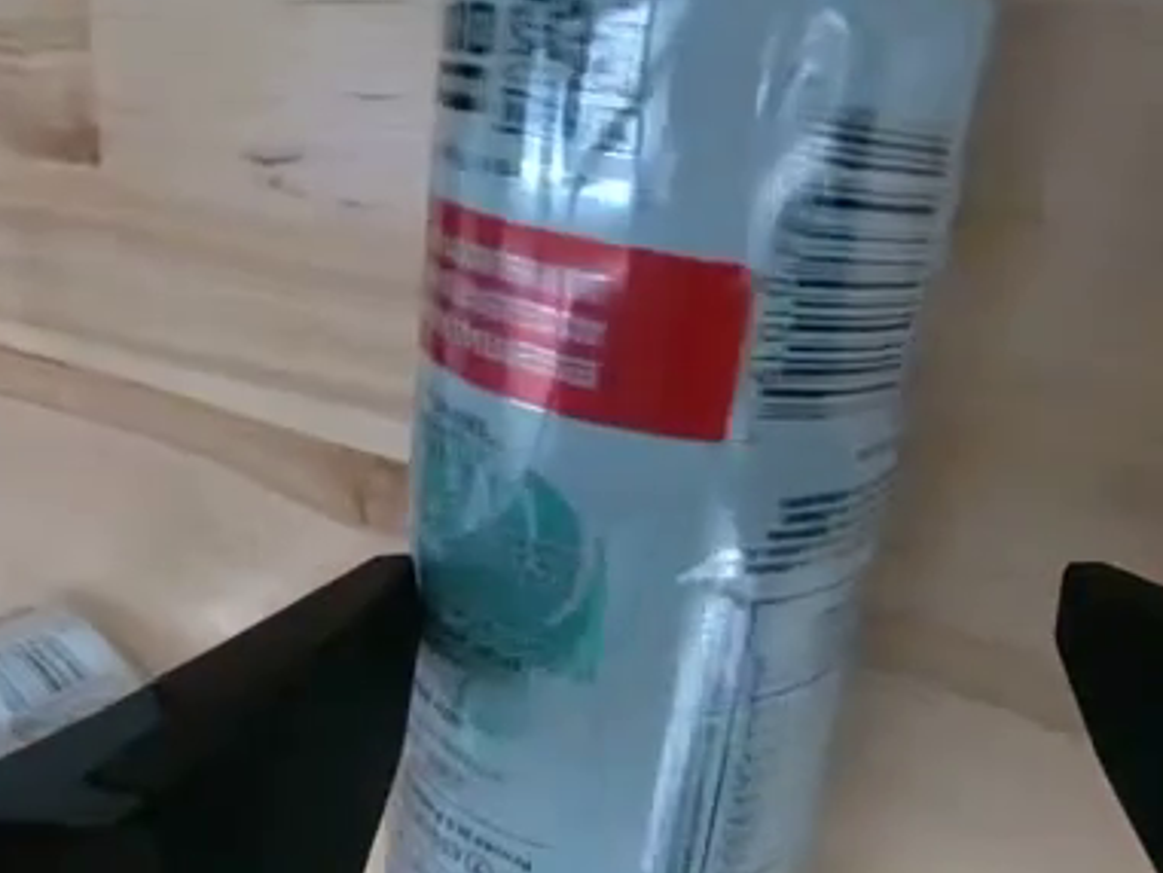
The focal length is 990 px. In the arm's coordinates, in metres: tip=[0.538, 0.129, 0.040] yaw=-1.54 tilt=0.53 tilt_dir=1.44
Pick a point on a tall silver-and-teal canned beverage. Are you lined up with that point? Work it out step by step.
Tall silver-and-teal canned beverage: pixel (654, 489)
Spot straight below the gripper: (767, 594)
Gap right in the image ≈ -0.005 m
Gap up in the image ≈ 0.016 m
Image right, in the arm's axes = (cos(yaw), sin(yaw)) = (cos(-1.54), sin(-1.54)) = (0.031, -1.000)
Image up, in the arm's axes = (-sin(yaw), cos(yaw)) = (1.000, 0.031)
Move = gap right × image right + gap up × image up = -0.005 × (0.031, -1.000) + 0.016 × (1.000, 0.031) = (0.016, 0.005) m
Target = tip + move = (0.538, 0.129) + (0.016, 0.005) = (0.554, 0.134) m
Distance to move = √(0.016² + 0.005²) = 0.017 m
Lined up (within 0.02 m)? 0.017 < 0.02, so yes
